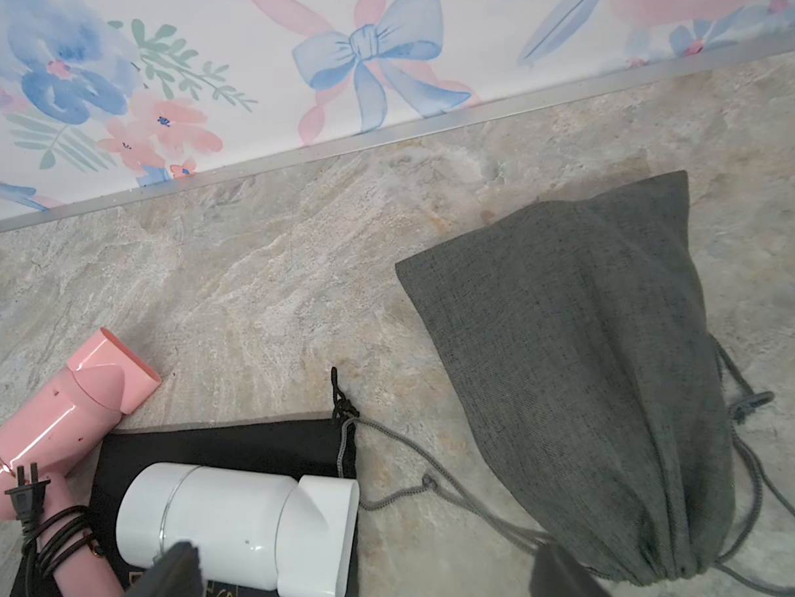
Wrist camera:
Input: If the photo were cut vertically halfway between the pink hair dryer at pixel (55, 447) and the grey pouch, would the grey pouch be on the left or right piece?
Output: right
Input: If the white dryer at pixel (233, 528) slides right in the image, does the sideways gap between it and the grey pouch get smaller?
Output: yes
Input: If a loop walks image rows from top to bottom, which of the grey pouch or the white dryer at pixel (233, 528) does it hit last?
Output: the white dryer
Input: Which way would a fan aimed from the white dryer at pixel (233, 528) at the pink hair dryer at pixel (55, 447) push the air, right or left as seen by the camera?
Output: left
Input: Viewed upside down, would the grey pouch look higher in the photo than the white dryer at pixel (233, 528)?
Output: no
